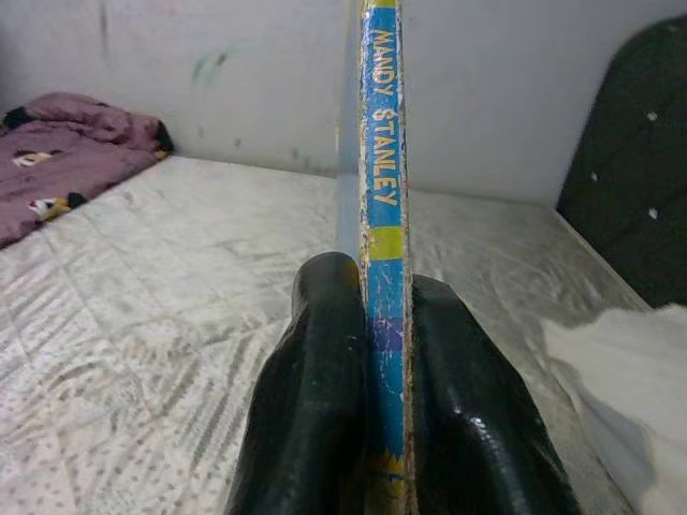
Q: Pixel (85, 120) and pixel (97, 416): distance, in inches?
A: 43.5 in
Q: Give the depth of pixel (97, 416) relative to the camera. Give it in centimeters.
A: 53.2 cm
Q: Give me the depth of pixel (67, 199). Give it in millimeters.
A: 1002 mm
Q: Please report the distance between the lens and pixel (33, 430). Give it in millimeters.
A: 508 mm
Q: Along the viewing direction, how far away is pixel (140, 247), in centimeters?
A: 89.2 cm
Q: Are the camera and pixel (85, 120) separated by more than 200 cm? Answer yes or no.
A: no
